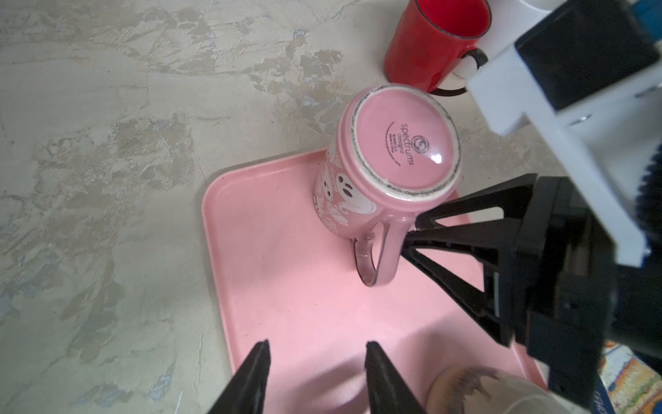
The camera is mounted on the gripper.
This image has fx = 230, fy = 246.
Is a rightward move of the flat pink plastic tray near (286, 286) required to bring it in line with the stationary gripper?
yes
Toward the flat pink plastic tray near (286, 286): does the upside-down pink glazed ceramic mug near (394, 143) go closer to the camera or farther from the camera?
farther
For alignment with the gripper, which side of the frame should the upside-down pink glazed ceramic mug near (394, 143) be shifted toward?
left
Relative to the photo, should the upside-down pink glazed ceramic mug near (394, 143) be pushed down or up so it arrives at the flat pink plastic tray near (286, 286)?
down
